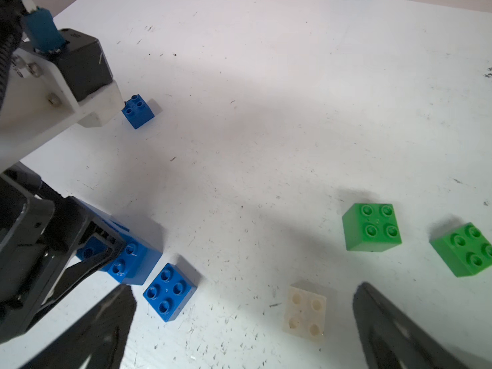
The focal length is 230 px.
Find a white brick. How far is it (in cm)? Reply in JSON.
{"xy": [306, 309], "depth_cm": 18.0}
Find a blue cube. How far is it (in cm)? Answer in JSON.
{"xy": [169, 291], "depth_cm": 19.6}
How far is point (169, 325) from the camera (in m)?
0.202
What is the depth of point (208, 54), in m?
0.370
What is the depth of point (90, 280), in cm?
22.5
